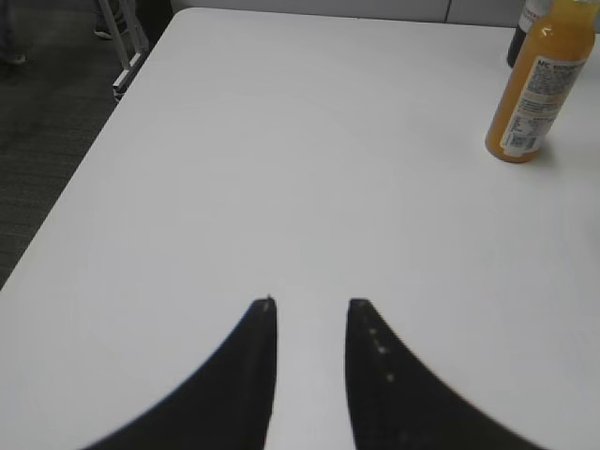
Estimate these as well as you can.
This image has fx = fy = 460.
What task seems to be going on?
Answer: Possibly reaching for something on the table
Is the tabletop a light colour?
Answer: Yes, the tabletop is white.
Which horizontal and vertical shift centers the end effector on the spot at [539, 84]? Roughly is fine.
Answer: 207mm to the right; 34mm up
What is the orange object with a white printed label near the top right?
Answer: A bottle
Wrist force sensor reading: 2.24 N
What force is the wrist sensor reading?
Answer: The wrist sensor is reading 2.24 N.
